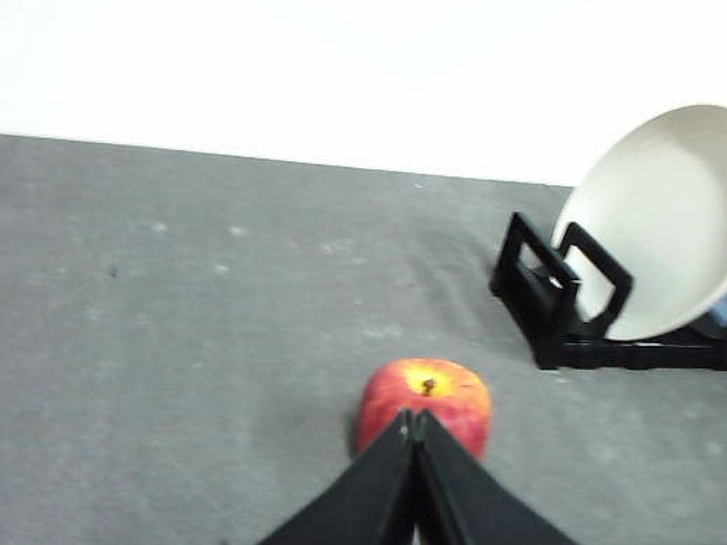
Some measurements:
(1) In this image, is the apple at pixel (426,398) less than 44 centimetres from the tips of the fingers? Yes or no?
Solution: Yes.
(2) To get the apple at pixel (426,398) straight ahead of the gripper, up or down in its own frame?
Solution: Down.
